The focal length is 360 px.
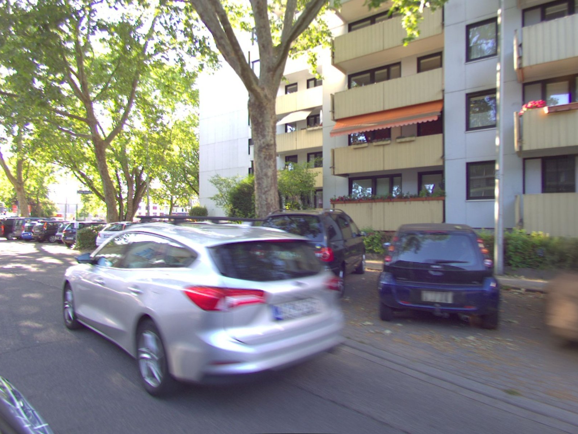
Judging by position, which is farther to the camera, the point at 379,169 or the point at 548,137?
the point at 379,169

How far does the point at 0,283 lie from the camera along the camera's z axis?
8.65 meters

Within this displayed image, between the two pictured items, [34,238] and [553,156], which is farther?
[34,238]

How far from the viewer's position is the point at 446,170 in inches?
655

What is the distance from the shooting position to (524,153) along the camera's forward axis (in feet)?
43.9

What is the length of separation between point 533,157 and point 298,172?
10.5m

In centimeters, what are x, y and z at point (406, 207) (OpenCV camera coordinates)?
(529, -40, 1599)

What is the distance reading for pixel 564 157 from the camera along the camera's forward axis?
500 inches

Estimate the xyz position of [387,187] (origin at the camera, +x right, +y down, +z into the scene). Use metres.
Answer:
(5.11, -1.51, 18.59)

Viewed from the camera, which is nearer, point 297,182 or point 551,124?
point 551,124

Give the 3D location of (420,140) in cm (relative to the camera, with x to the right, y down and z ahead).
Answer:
(578, -326, 1564)

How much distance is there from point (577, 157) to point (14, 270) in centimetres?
1883

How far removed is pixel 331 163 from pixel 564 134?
1094cm

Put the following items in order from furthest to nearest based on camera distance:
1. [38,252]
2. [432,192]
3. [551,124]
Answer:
[38,252], [432,192], [551,124]

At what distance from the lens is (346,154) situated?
17.7 m

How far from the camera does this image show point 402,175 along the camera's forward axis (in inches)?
700

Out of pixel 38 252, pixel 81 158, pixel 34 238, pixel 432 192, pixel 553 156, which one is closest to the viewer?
pixel 553 156

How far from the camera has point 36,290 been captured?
7646 mm

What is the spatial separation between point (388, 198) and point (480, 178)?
4.02 m

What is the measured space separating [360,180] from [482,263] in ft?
49.0

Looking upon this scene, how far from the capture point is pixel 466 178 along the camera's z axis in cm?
1450

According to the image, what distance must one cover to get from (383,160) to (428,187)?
238cm

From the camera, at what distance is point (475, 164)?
16.1 metres
